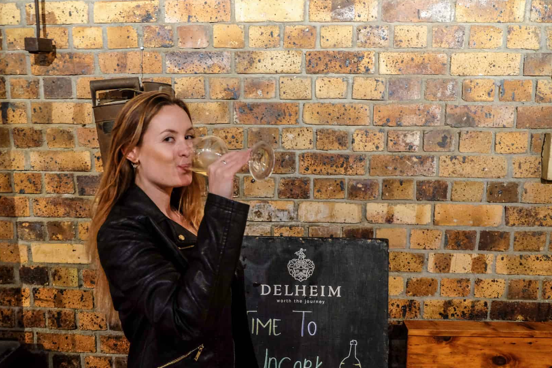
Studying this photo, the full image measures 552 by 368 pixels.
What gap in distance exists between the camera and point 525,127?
156cm

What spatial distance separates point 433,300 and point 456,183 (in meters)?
0.49

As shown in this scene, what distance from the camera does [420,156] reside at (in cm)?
158

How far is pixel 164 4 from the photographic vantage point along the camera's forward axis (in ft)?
5.10

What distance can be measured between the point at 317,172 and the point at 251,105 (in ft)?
1.23

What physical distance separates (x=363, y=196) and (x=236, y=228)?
33.6 inches

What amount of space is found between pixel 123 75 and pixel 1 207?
78 cm

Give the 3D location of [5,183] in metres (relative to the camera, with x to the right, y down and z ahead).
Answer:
(-1.14, 0.00, 1.66)

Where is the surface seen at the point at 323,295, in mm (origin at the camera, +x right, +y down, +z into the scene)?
(182, 425, 1503)

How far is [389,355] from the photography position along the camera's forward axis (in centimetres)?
168

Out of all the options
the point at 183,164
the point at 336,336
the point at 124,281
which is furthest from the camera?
the point at 336,336

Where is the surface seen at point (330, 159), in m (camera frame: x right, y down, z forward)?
(0.22, -0.10, 1.59)

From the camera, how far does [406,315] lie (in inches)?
64.9

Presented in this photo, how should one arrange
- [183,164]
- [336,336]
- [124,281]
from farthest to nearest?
[336,336]
[183,164]
[124,281]

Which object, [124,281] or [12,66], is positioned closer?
[124,281]

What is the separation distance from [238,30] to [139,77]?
1.42ft

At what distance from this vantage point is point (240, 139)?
62.7 inches

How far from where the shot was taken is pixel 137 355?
99 centimetres

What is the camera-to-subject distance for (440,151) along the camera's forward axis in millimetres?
1574

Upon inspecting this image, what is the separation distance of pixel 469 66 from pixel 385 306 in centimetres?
97

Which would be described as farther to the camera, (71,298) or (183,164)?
(71,298)

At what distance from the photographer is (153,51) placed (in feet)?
5.16

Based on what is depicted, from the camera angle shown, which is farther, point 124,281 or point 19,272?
point 19,272
